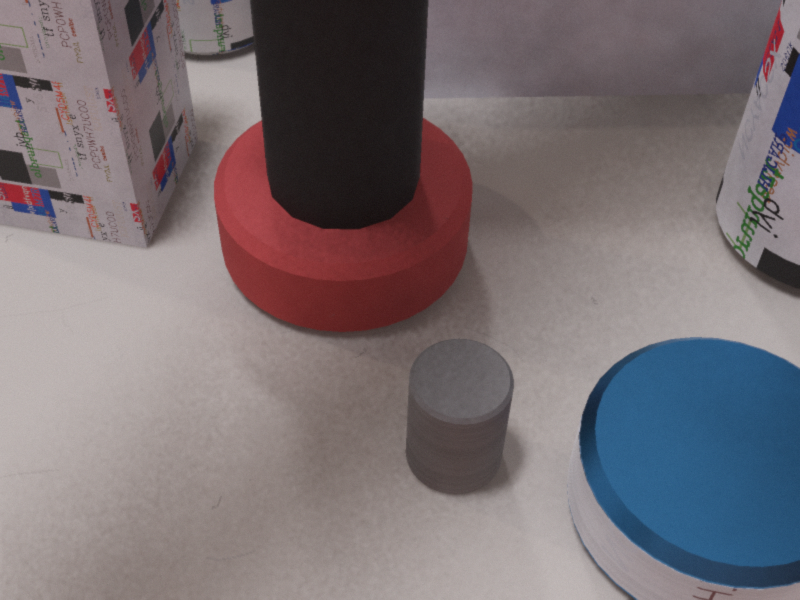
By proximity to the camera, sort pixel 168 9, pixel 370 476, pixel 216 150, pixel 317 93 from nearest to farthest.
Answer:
pixel 317 93
pixel 370 476
pixel 168 9
pixel 216 150

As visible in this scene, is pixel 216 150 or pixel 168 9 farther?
pixel 216 150

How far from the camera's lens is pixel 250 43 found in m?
0.484

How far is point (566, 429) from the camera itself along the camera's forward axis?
366 mm

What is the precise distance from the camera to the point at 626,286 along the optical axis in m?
0.406

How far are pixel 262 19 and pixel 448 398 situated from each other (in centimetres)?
12.2

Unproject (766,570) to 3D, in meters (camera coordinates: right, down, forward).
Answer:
(0.098, 0.072, 0.298)

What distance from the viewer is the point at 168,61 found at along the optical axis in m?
0.403

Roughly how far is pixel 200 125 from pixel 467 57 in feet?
0.371

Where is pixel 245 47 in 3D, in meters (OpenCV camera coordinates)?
(-0.068, -0.111, 0.491)

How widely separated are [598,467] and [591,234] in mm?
129

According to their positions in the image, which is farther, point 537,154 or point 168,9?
point 537,154

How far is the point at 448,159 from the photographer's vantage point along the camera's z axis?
397 millimetres

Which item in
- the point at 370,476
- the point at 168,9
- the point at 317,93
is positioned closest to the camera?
the point at 317,93

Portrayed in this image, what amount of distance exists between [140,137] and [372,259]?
95 mm

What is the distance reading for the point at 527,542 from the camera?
1.114 feet

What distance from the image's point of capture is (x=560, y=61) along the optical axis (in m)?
0.460

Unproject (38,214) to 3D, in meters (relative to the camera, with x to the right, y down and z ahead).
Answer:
(-0.133, -0.031, 0.410)

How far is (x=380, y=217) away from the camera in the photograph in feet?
1.228

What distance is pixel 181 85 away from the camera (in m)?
0.421

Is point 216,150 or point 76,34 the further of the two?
point 216,150

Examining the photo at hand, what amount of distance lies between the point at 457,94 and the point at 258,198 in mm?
126

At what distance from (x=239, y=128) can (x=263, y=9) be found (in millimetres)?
141
